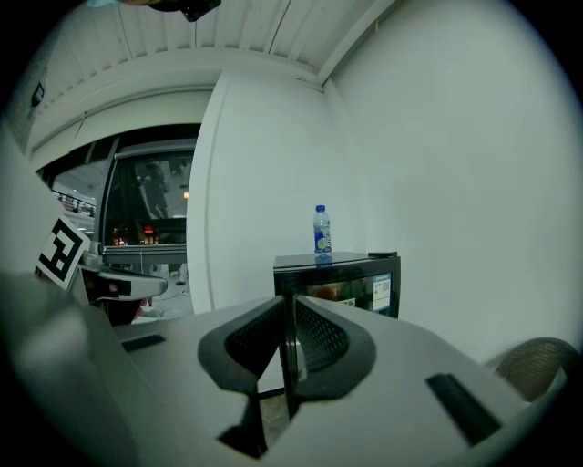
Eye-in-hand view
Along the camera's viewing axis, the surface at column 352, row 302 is 0.324 m out.
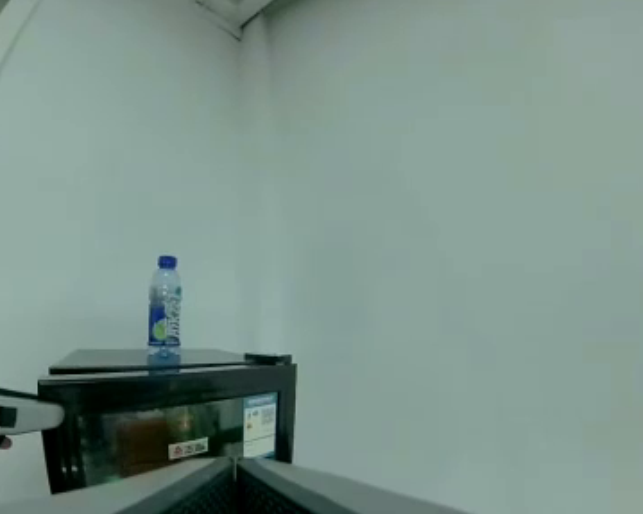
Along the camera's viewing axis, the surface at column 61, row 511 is 0.028 m out.
